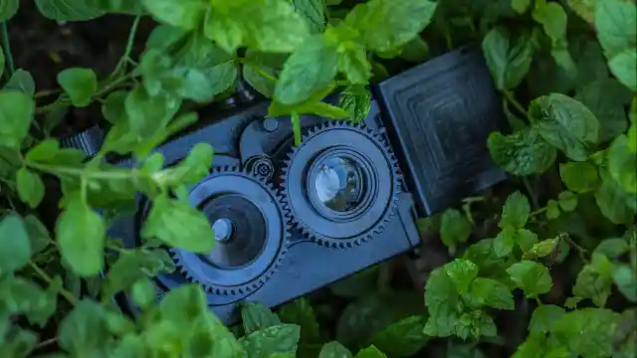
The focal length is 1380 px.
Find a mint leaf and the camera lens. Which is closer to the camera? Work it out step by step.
Mint leaf: pixel (178, 226), depth ≈ 42.0 cm
Camera lens: pixel (339, 183), depth ≈ 50.6 cm
Compare the depths: 42.0 < 50.6
Answer: mint leaf
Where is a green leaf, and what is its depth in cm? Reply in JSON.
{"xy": [81, 237], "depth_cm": 40.6}
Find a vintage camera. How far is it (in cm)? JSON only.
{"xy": [330, 184], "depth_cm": 50.4}
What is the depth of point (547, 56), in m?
0.546
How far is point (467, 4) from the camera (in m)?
0.544
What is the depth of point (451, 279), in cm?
49.0
